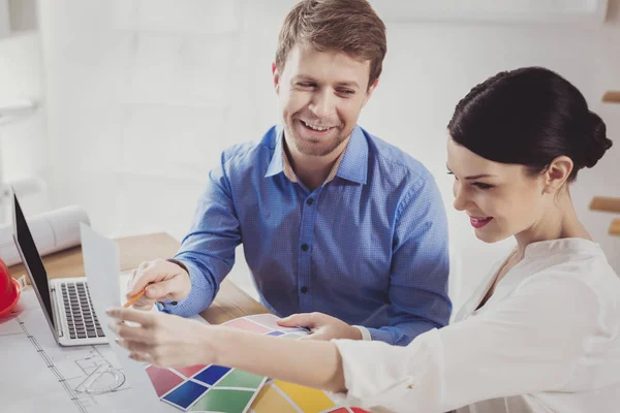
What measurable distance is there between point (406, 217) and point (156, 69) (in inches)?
56.6

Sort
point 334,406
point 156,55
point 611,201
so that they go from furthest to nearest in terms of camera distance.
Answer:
point 156,55
point 611,201
point 334,406

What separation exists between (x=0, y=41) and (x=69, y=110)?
14.8 inches

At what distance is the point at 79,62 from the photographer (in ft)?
9.00

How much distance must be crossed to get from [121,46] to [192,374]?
71.6 inches

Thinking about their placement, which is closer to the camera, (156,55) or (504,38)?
(504,38)

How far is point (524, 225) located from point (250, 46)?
156 centimetres

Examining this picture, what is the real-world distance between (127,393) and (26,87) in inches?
76.6

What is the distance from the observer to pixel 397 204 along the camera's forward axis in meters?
1.57

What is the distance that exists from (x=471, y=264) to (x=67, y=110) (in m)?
1.80

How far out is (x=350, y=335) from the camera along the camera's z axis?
4.37ft

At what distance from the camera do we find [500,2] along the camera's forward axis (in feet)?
5.68

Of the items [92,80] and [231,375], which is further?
[92,80]

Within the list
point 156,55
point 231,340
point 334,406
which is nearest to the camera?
point 231,340

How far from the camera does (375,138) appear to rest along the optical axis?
1.72m

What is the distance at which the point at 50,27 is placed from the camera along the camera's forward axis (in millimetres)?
2754

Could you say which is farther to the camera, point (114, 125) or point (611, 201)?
point (114, 125)

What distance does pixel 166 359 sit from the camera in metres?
0.86

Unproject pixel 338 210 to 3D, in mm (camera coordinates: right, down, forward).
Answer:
(67, 9, 1608)

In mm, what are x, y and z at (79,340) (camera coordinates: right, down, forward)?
(-454, 263, 1333)

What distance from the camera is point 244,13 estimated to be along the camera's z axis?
2.41m

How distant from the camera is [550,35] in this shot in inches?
66.0

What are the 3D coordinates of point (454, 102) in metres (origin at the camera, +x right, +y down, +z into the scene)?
(0.40, -0.29, 1.89)
